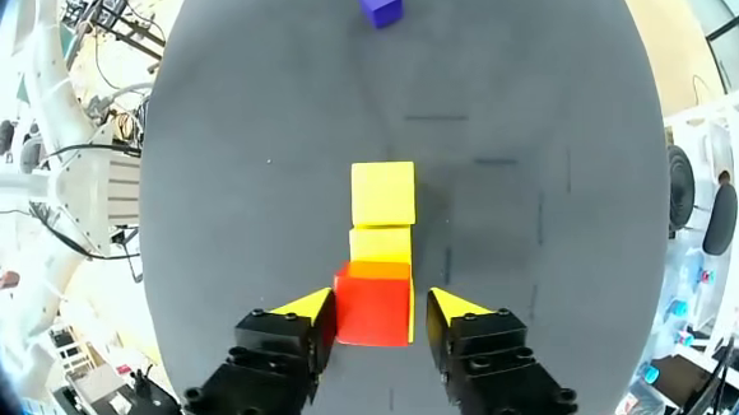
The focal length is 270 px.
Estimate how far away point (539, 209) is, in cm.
20.8
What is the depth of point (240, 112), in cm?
22.9
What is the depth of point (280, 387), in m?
0.051
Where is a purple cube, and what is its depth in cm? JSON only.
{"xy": [380, 0], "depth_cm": 19.2}
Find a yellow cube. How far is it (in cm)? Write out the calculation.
Pixel: (380, 185)
Endpoints: (352, 194), (413, 194)
Apparent span = 413 - 352 = 61 px
True span ≈ 2.9 cm
Distance from the camera = focal length · true span / apparent span = 270 · 2.9 / 61 = 12.8 cm
